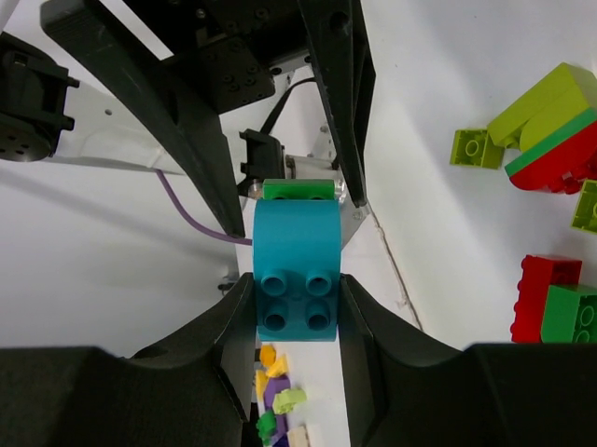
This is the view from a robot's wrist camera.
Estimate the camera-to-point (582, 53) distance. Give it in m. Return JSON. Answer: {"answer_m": 0.249}
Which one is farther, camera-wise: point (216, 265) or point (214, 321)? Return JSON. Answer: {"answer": "point (216, 265)"}
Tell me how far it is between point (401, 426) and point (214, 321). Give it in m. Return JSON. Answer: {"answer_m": 0.052}
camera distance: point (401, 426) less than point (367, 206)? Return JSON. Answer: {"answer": true}
